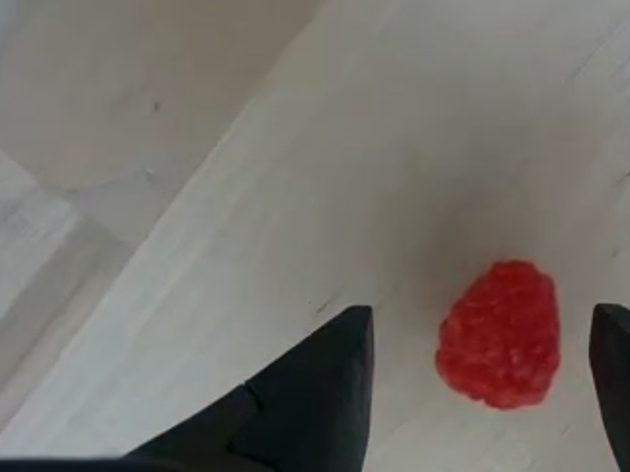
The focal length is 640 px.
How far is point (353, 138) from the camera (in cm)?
12.9
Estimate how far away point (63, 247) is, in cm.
13.4
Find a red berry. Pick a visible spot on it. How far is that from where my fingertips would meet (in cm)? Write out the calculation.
Where the fingertips would meet: at (469, 334), depth ≈ 11.0 cm
Red berry: at (501, 335), depth ≈ 11.6 cm
Ahead = object depth - fingertip depth = 11.6 - 11.0 = 0.6 cm
Right of the fingertips ≈ 0.7 cm
Down from the fingertips ≈ 0.2 cm
Distance = √(ahead² + right² + down²) = √(0.6² + 0.7² + 0.2²) = 0.9 cm
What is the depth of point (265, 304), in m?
0.134
